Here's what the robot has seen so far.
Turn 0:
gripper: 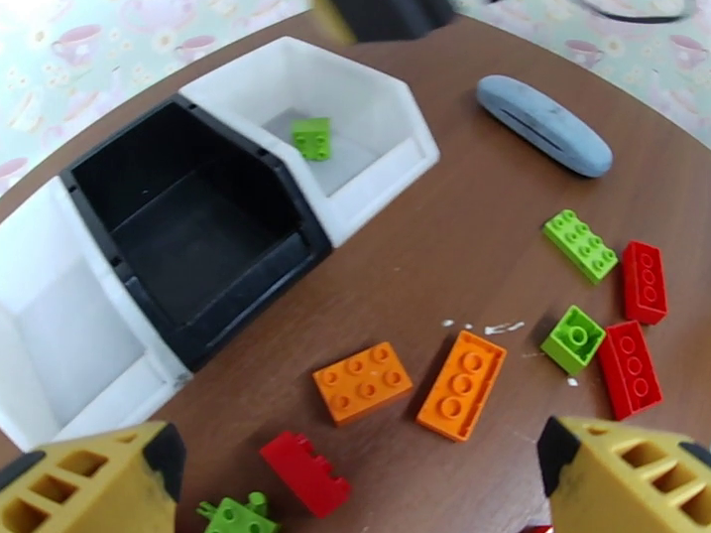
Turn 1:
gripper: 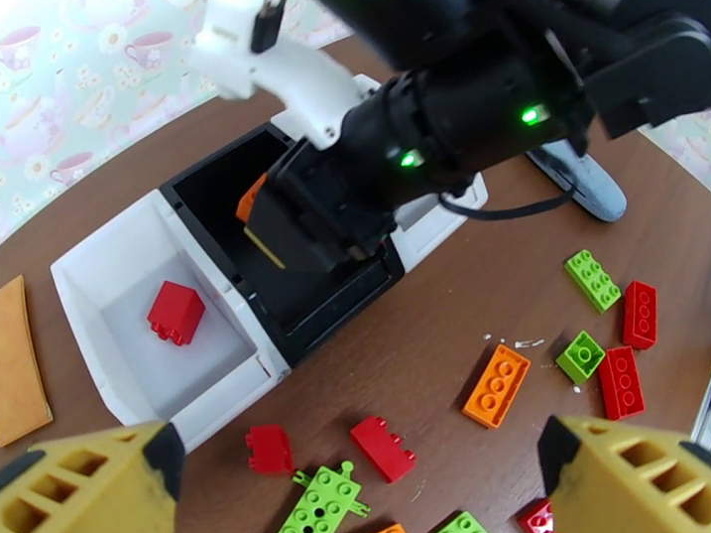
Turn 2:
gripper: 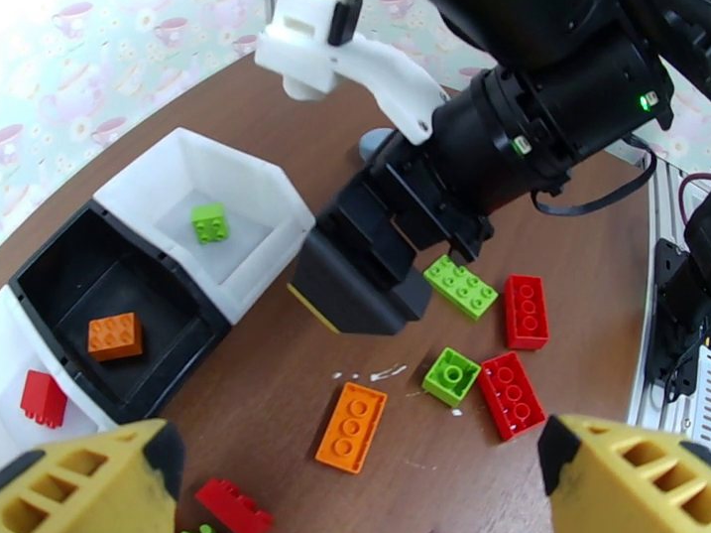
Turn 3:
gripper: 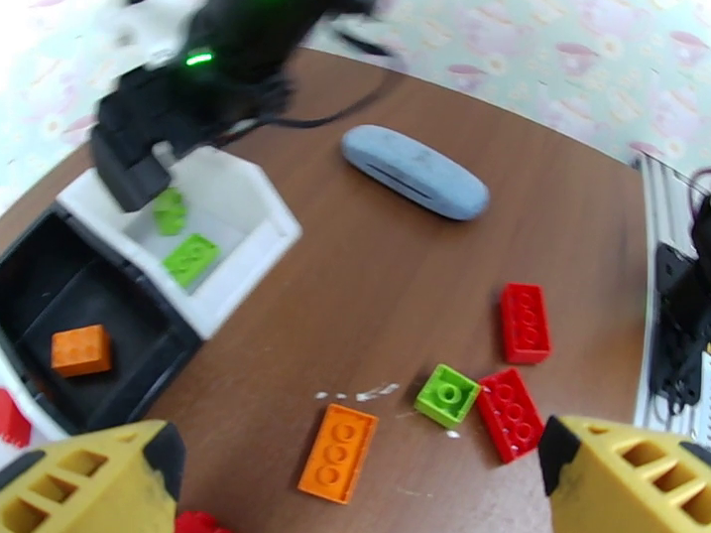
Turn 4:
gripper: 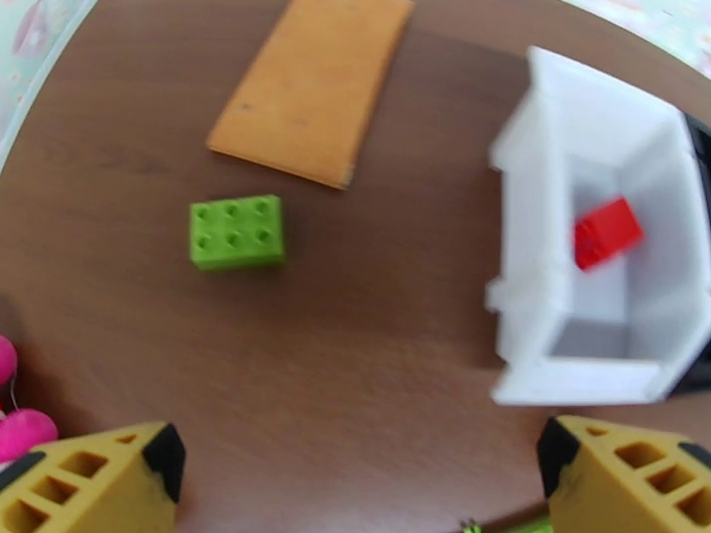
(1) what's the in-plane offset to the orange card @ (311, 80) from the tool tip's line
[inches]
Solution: Correction is 1.0 in to the left and 2.6 in up.
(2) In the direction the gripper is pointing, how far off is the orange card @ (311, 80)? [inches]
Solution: 8.2 in from the fingertips.
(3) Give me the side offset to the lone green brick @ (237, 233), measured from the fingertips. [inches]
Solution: Approximately 2.4 in to the left.
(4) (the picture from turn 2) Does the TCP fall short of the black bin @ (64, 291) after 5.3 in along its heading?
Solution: yep
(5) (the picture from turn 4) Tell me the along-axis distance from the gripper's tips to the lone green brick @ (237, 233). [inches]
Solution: About 5.2 in, forward only.
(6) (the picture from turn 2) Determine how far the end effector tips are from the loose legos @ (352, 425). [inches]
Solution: The gap is 8.2 in.
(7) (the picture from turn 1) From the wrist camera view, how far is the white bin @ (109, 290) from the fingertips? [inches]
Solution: Around 13.0 in, I'd say.
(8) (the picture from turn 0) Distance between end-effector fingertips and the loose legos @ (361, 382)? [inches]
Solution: 5.5 in away.
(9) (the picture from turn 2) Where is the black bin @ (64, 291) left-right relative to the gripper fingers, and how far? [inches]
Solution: Should be 10.9 in to the left.
